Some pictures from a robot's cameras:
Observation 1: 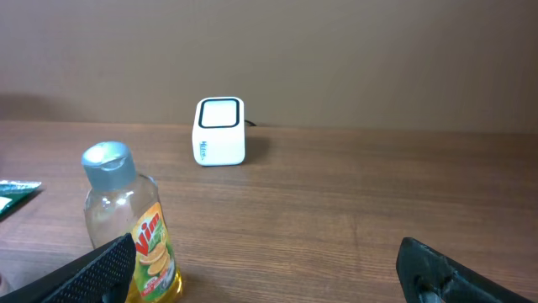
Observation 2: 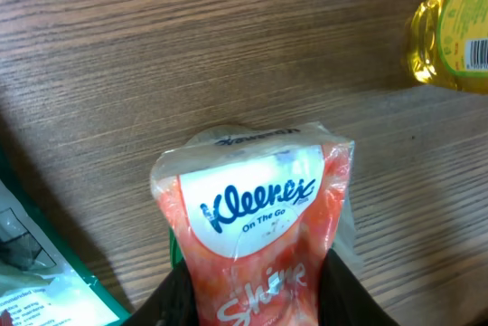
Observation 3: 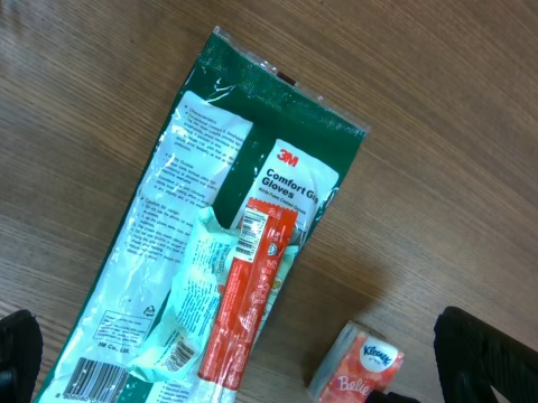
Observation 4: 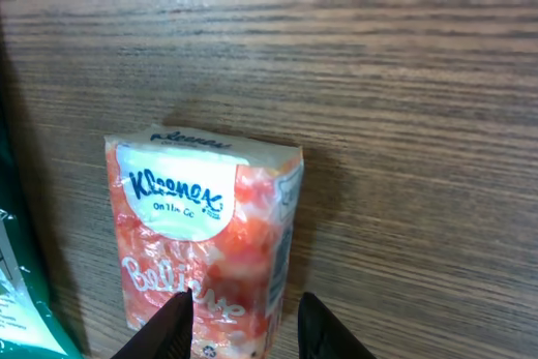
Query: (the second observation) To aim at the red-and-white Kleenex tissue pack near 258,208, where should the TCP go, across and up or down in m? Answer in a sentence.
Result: The offset is 0.001m to the left and 0.031m up.
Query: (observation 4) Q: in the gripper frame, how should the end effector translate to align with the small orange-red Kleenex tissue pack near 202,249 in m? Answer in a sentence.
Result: Correction is 0.012m to the left and 0.015m up.
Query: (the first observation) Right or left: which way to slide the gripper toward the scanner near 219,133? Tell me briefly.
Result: Left, judging by the image.
